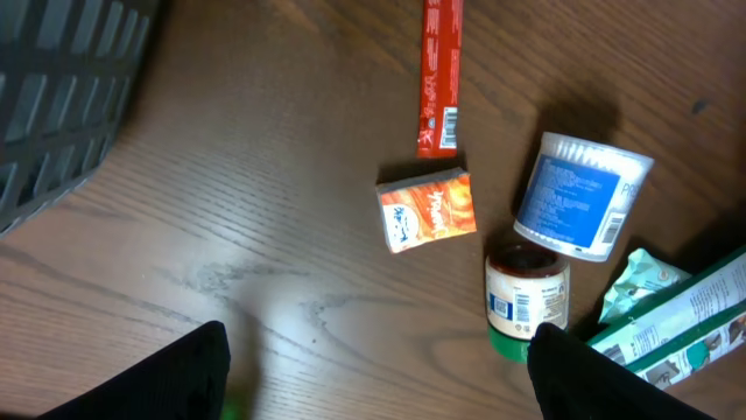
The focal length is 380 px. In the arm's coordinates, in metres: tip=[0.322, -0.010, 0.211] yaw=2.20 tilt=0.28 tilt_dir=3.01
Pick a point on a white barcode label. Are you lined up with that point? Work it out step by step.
White barcode label: at (449, 111)
Going straight down, the gripper lands at: (321, 183)
Offset right in the picture: about 0.100 m
Offset up in the picture: about 0.058 m
Picture right, in the arm's axes = (cos(yaw), sin(yaw)) = (cos(2.20), sin(2.20)) = (-0.589, 0.808)
Picture up, in the arm's axes = (-sin(yaw), cos(yaw)) = (-0.808, -0.589)
Move = offset right * picture right + offset up * picture up = 0.100 * (-0.589, 0.808) + 0.058 * (-0.808, -0.589) = (-0.106, 0.047) m
Goal = tip + move = (0.322, -0.010) + (-0.106, 0.047) = (0.216, 0.037) m
Length of the move = sqrt((-0.106)^2 + 0.047^2) = 0.116 m
Lined up (within 0.02 m)? 0.116 >= 0.02, so no
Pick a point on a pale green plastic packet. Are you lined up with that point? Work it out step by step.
Pale green plastic packet: at (648, 275)
Going straight down, the gripper lands at: (321, 183)
Offset right in the picture: about 0.309 m
Offset up in the picture: about -0.094 m
Picture right, in the arm's axes = (cos(yaw), sin(yaw)) = (cos(2.20), sin(2.20)) = (-0.589, 0.808)
Picture up, in the arm's axes = (-sin(yaw), cos(yaw)) = (-0.808, -0.589)
Move = offset right * picture right + offset up * picture up = 0.309 * (-0.589, 0.808) + (-0.094) * (-0.808, -0.589) = (-0.106, 0.305) m
Goal = tip + move = (0.322, -0.010) + (-0.106, 0.305) = (0.216, 0.295) m
Length of the move = sqrt((-0.106)^2 + 0.305^2) = 0.323 m
Lined up (within 0.02 m)? 0.323 >= 0.02, so no
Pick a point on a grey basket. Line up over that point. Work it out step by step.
Grey basket: at (74, 41)
Going straight down, the gripper lands at: (321, 183)
Offset right in the picture: about -0.106 m
Offset up in the picture: about 0.084 m
Picture right, in the arm's axes = (cos(yaw), sin(yaw)) = (cos(2.20), sin(2.20)) = (-0.589, 0.808)
Picture up, in the arm's axes = (-sin(yaw), cos(yaw)) = (-0.808, -0.589)
Move = offset right * picture right + offset up * picture up = -0.106 * (-0.589, 0.808) + 0.084 * (-0.808, -0.589) = (-0.005, -0.135) m
Goal = tip + move = (0.322, -0.010) + (-0.005, -0.135) = (0.317, -0.145) m
Length of the move = sqrt((-0.005)^2 + (-0.135)^2) = 0.135 m
Lined up already (within 0.02 m)? 0.135 >= 0.02, so no
